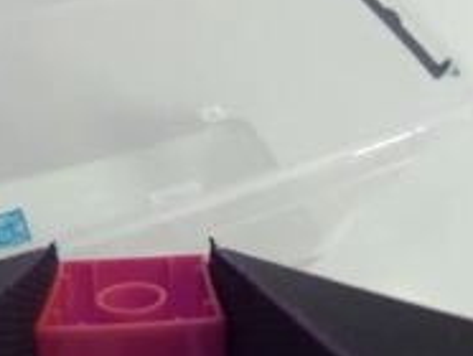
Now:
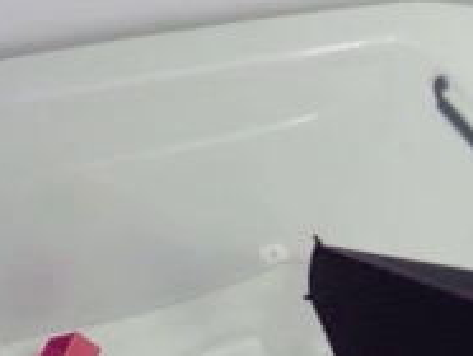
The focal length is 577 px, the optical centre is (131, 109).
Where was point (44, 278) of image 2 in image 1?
[10, 118]
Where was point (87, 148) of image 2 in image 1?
out of view
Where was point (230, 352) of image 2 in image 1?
[173, 192]
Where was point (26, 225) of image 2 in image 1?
out of view
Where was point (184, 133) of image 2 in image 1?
out of view
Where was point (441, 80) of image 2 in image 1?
out of view
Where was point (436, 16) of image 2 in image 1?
out of view
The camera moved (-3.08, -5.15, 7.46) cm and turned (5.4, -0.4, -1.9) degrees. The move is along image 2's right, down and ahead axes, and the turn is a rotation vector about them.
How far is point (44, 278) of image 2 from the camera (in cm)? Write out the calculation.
Match in image 1: (10, 118)
Lens distortion: too large to triangulate
Depth ~ 29.6 cm
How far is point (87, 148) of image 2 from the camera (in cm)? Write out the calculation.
Match in image 1: out of view, so can't triangulate
Depth ~ 25.5 cm
